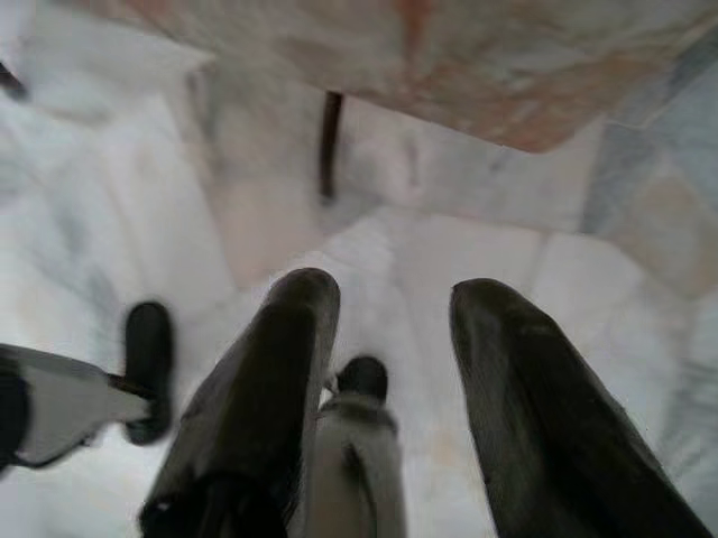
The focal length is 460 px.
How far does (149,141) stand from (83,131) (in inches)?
3.79

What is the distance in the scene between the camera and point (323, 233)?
64.9 cm

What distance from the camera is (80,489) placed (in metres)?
0.64

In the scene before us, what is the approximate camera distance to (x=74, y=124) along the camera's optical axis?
0.65 meters

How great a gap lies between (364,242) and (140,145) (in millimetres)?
351

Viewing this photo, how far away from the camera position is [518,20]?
0.23m

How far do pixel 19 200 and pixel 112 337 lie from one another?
239mm

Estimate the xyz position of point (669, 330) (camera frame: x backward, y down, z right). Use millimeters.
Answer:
(-654, 95, 455)

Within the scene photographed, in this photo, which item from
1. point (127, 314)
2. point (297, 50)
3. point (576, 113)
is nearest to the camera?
point (576, 113)

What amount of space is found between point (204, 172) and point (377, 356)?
0.36 meters

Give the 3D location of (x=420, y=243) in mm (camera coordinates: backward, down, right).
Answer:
(-650, -30, 90)

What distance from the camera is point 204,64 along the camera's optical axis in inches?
25.69

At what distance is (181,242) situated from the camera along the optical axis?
0.65 m

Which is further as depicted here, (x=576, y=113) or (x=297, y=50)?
(x=297, y=50)

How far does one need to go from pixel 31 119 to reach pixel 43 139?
0.03 m

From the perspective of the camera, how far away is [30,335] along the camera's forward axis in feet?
2.11

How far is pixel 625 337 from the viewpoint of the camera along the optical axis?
0.65 m

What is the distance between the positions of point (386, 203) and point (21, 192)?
52.3 centimetres

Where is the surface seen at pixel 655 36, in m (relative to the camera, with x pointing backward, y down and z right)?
(-0.217, -0.111, 0.144)

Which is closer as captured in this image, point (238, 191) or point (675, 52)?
point (675, 52)

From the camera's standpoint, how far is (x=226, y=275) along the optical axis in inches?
25.41

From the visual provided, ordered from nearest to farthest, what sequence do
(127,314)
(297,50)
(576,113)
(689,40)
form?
(689,40), (576,113), (297,50), (127,314)

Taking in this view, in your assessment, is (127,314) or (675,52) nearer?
(675,52)
